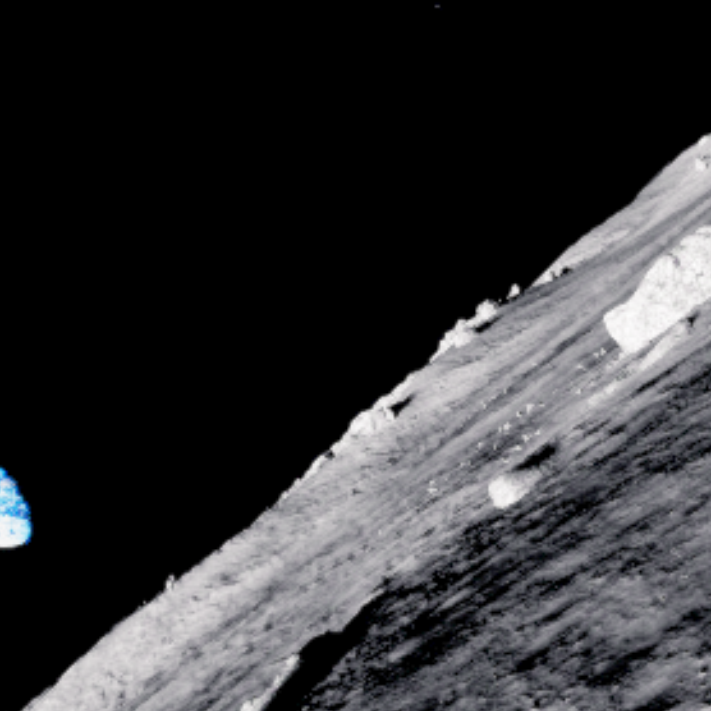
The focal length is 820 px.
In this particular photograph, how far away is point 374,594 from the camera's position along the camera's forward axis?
27.2 metres

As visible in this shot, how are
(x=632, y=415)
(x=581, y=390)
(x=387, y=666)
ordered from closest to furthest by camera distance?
(x=387, y=666)
(x=632, y=415)
(x=581, y=390)

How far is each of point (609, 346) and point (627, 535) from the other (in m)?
27.6

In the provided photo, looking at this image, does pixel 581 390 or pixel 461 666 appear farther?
pixel 581 390

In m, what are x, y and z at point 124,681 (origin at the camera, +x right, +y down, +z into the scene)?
(-18.26, 27.15, 74.96)

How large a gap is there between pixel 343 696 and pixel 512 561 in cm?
398

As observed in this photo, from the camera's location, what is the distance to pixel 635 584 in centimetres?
929

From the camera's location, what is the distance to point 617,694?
7214 millimetres

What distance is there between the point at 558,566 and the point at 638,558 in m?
2.52

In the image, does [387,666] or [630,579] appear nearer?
[630,579]

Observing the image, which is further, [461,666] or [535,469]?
[535,469]

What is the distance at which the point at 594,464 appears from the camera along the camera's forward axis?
17633 mm

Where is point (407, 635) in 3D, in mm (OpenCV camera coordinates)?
(1176, 5510, 16480)

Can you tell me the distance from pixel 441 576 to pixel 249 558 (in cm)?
6445

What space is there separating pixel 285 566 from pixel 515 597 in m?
56.9

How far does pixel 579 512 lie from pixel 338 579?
1026 inches

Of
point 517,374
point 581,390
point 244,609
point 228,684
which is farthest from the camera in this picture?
point 517,374

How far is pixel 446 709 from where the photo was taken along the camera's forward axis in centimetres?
1052

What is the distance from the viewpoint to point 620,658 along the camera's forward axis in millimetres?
7836

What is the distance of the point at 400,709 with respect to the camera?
1208cm

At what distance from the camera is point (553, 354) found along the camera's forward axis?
5867 centimetres

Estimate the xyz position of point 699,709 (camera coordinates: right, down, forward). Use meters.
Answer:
(2.62, 2.69, 5.93)

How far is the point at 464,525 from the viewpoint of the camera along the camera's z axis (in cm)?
2534
